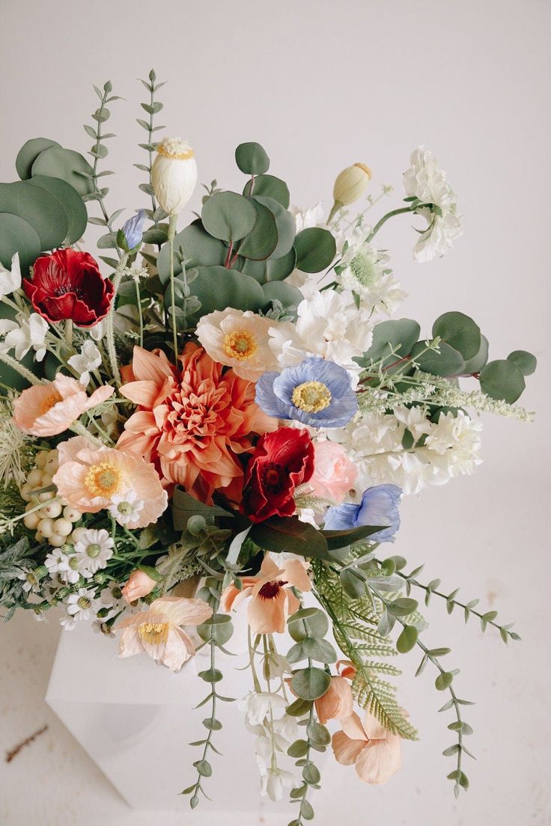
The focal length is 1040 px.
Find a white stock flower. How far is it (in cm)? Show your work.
Location: (436, 195)
Edge pixels: (421, 146), (441, 254)
Apparent size = √((441 - 421)² + (254 - 146)²) = 110 px
True size ≈ 8.7 cm
Distance = focal length × true size / apparent size = 1040 × 8.7 / 110 = 82.3 cm
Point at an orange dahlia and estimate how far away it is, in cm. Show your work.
Location: (192, 420)
Edge pixels: (134, 349), (241, 491)
Apparent size = √((241 - 134)² + (491 - 349)²) = 178 px
True size ≈ 13.3 cm
Distance = focal length × true size / apparent size = 1040 × 13.3 / 178 = 77.7 cm
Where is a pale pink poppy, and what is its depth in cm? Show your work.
Location: (108, 481)
Edge pixels: (58, 459), (166, 505)
Apparent size = √((166 - 58)² + (505 - 459)²) = 117 px
True size ≈ 8.1 cm
Distance = focal length × true size / apparent size = 1040 × 8.1 / 117 = 72.0 cm
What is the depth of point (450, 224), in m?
0.823
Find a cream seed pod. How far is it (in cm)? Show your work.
Location: (174, 174)
Edge pixels: (173, 215), (175, 138)
Apparent size = √((175 - 173)² + (215 - 138)²) = 77 px
True size ≈ 5.3 cm
Distance = focal length × true size / apparent size = 1040 × 5.3 / 77 = 71.6 cm
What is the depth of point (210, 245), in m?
0.820
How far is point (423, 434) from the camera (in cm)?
84.5
